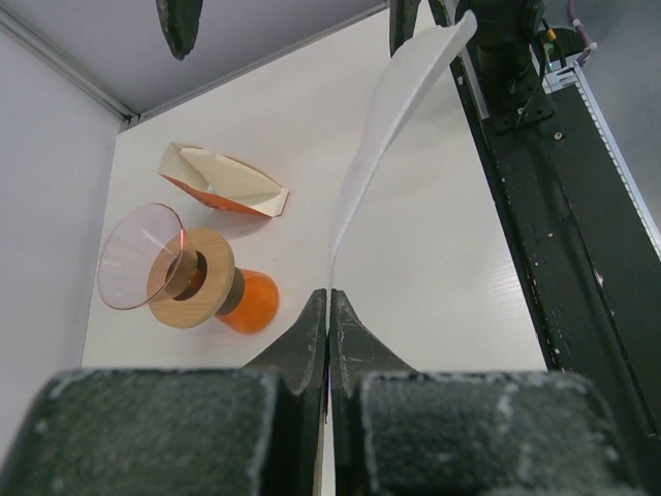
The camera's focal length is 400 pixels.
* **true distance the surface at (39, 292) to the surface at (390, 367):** 0.777 m.
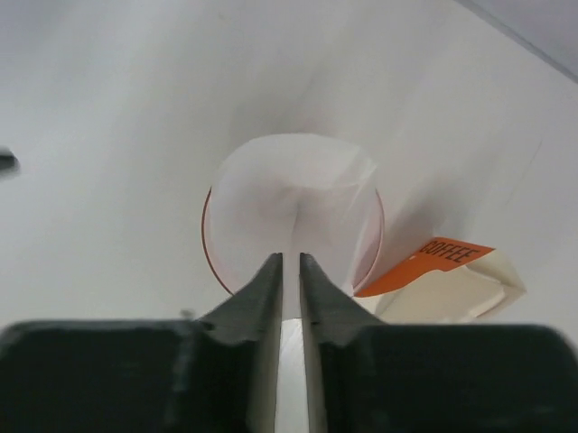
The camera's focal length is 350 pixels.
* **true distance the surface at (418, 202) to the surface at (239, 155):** 0.301 m.
